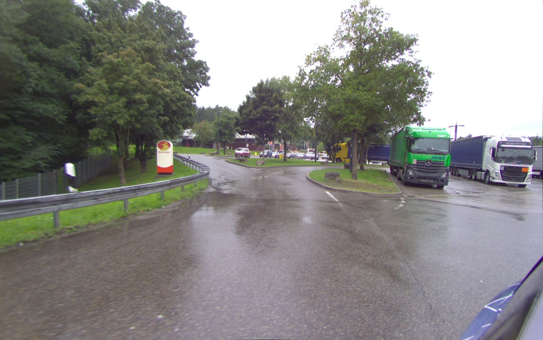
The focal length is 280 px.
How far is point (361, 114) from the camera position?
1844 cm

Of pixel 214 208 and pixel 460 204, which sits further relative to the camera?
pixel 460 204

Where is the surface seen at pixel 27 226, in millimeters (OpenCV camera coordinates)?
(-4763, 1140, 5574)

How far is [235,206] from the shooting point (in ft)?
29.2

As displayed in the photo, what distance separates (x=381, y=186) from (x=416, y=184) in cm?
484

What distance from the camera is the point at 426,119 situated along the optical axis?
16733mm

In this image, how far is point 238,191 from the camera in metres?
12.6

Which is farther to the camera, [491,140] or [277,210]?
[491,140]

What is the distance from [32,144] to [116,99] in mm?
7413

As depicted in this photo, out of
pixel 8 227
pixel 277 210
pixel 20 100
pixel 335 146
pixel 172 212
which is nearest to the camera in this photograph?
pixel 8 227

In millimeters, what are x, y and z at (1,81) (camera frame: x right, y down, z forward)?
(-16400, -5036, 17272)

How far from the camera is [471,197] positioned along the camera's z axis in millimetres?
13449

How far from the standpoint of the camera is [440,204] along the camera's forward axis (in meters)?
10.3

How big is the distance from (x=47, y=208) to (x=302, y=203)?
7.05 metres

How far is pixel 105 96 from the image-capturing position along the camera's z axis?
17.7 meters

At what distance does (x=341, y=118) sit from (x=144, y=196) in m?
10.9

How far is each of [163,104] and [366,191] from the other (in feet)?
58.8

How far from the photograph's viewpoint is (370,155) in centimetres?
5440

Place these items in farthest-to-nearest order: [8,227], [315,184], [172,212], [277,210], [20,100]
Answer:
[20,100] > [315,184] > [277,210] > [172,212] > [8,227]

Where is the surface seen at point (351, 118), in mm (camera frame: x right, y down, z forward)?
(5544, -3042, 18502)

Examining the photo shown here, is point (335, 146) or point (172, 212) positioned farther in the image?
point (335, 146)

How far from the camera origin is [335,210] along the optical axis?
8.57m

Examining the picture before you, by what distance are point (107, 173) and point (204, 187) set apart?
22.0 m
